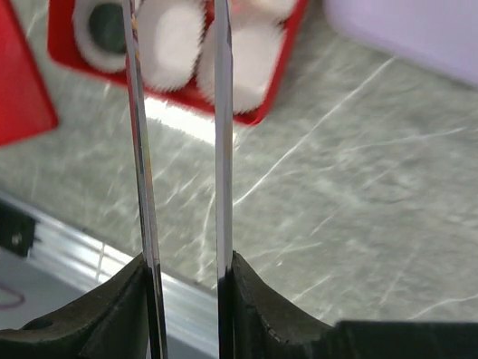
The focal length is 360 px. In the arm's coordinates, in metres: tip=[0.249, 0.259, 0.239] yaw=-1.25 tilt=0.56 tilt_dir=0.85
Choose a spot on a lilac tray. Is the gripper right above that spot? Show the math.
Lilac tray: at (438, 33)
Spot straight below the gripper: (270, 149)
Error right in the image ≈ 0.122 m
Error up in the image ≈ 0.098 m
Image right, in the arm's axes = (cos(yaw), sin(yaw)) = (cos(-1.25), sin(-1.25)) = (0.315, -0.949)
Image up, in the arm's axes = (-sin(yaw), cos(yaw)) = (0.949, 0.315)
Move = error right × image right + error up × image up = 0.122 × (0.315, -0.949) + 0.098 × (0.949, 0.315) = (0.131, -0.085) m
New position = tip + move = (0.249, 0.259) + (0.131, -0.085) = (0.380, 0.174) m
Distance to move = √(0.131² + (-0.085)²) = 0.156 m
Lined up (within 0.02 m)? 0.156 ≥ 0.02, so no
